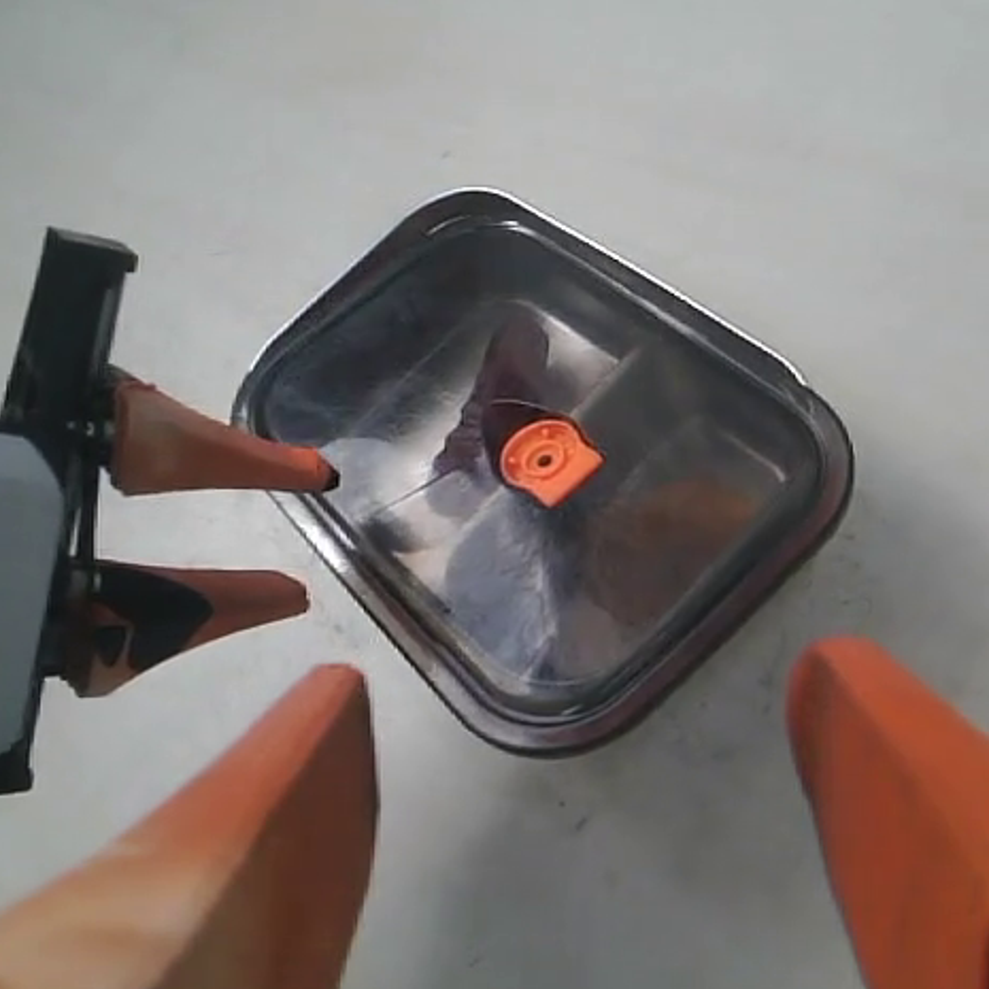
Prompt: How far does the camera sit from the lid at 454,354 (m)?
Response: about 0.500 m

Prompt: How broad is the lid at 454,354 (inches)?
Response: about 6.5 in

